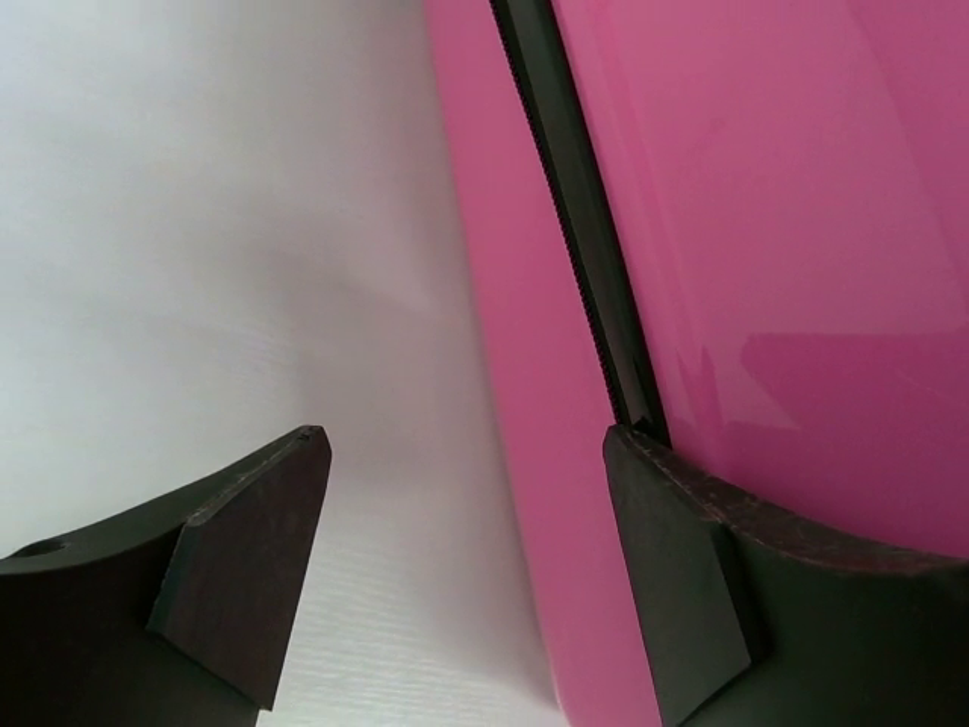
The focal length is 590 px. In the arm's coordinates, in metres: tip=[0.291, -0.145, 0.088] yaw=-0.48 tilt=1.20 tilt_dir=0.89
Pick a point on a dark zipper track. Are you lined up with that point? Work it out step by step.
Dark zipper track: pixel (583, 227)
Going straight down, the gripper lands at: (372, 466)
Error right in the image ≈ 0.017 m
Error up in the image ≈ 0.047 m
Image right, in the arm's axes = (cos(yaw), sin(yaw)) = (cos(-0.48), sin(-0.48)) = (0.887, -0.462)
Image up, in the arm's axes = (-sin(yaw), cos(yaw)) = (0.462, 0.887)
Move = error right × image right + error up × image up = 0.017 × (0.887, -0.462) + 0.047 × (0.462, 0.887) = (0.037, 0.034) m
New position = tip + move = (0.291, -0.145) + (0.037, 0.034) = (0.328, -0.111) m
Length of the move = √(0.037² + 0.034²) = 0.050 m
Lined up (within 0.02 m)? 0.050 ≥ 0.02, so no
